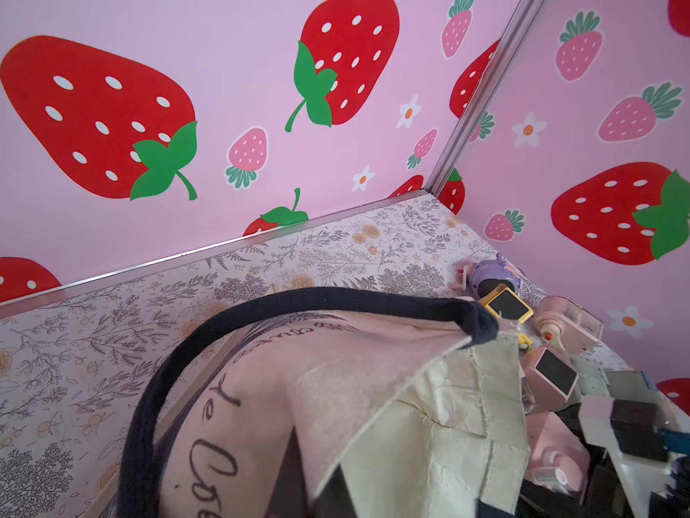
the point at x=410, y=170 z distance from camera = 71.2 cm
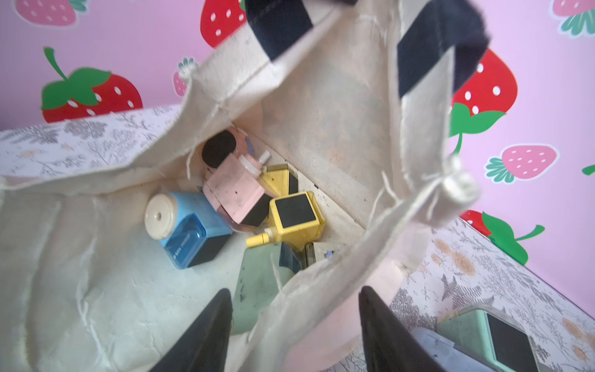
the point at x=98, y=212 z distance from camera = 17.6 cm
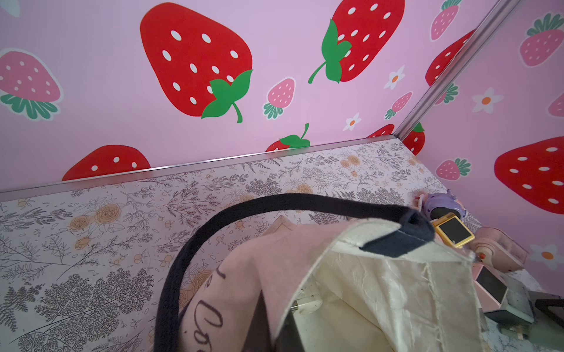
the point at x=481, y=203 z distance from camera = 58.4 cm
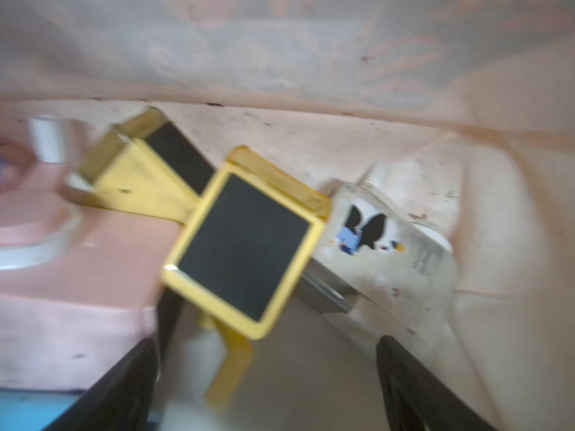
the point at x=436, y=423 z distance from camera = 6.8 cm
